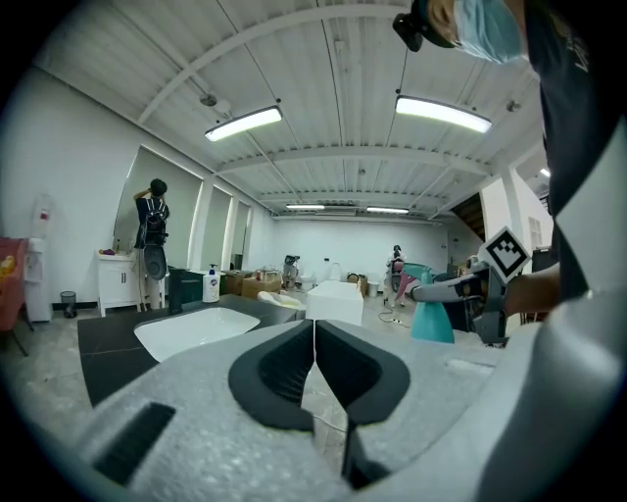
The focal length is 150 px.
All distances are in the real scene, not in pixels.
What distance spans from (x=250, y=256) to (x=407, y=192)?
195.75 inches

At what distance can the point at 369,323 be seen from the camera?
2.411 m

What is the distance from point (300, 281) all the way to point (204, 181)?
4.076 meters

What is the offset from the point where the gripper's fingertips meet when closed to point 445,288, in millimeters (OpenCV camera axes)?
(177, 4, 53)

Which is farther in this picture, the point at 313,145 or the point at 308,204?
the point at 308,204

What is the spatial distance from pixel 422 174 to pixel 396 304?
10.648ft

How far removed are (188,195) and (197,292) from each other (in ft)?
6.588

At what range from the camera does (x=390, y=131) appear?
1.719m

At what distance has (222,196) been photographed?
3387 millimetres

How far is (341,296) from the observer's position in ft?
6.400

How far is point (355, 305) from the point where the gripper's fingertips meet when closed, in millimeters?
1888

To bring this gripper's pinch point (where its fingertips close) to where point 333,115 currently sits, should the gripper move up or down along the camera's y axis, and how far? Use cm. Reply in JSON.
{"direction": "up", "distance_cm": 186.3}

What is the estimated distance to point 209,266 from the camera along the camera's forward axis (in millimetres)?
3128

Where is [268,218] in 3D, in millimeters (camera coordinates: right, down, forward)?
(-1651, -1116, 5316)

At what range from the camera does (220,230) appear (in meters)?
3.450

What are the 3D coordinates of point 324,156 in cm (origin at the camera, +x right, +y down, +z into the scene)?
(19.1, -153.5, 223.8)

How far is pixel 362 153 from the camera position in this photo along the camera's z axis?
6.870ft

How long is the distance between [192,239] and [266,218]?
2.870m

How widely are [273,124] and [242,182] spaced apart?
2.256 metres

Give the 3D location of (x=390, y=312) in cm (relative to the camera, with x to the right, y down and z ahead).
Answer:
(174.1, 145.3, 296.9)

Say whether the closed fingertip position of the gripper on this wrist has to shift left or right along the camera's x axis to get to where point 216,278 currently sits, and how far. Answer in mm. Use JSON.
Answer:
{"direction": "left", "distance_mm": 522}

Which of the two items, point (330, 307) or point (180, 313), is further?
point (330, 307)

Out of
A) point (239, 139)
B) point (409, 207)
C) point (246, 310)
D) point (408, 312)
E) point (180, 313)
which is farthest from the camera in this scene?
point (409, 207)

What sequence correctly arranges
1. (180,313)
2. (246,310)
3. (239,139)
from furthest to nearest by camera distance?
(239,139) > (246,310) > (180,313)

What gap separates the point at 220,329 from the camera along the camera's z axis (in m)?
0.459

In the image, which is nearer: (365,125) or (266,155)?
(365,125)

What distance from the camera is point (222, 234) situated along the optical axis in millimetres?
3521
